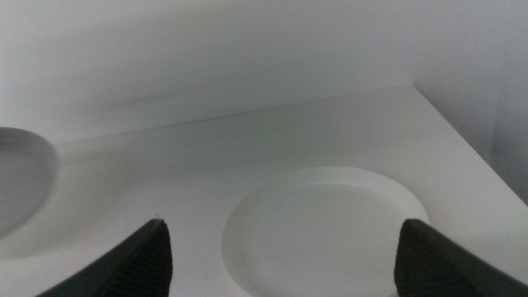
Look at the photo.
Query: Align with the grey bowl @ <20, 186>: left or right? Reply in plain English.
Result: My answer: left.
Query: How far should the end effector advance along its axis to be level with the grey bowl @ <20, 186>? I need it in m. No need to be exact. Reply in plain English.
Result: 0.29 m from the fingertips.
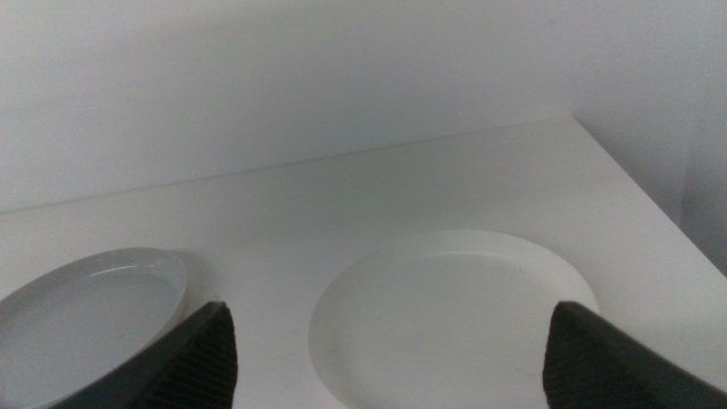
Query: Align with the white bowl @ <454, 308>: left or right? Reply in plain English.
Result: My answer: right.
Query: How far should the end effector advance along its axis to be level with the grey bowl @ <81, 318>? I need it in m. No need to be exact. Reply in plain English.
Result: 0.27 m from the fingertips.
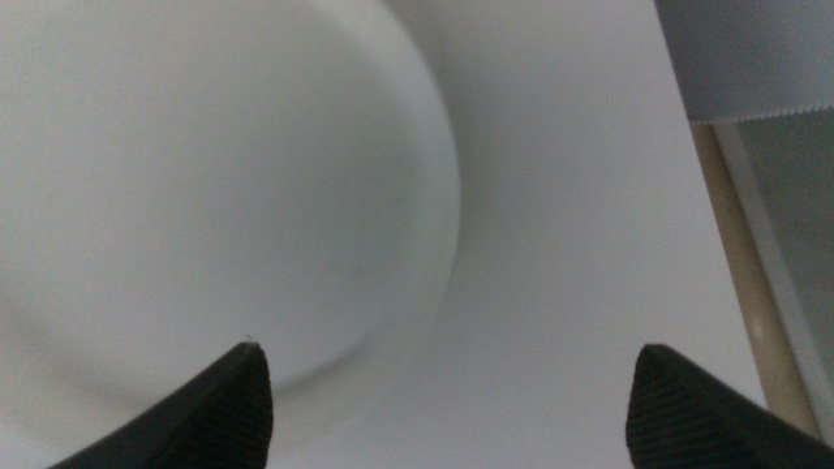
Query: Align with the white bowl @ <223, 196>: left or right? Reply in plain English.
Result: My answer: left.
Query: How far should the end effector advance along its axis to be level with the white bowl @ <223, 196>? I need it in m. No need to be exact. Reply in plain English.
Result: 0.10 m from the fingertips.
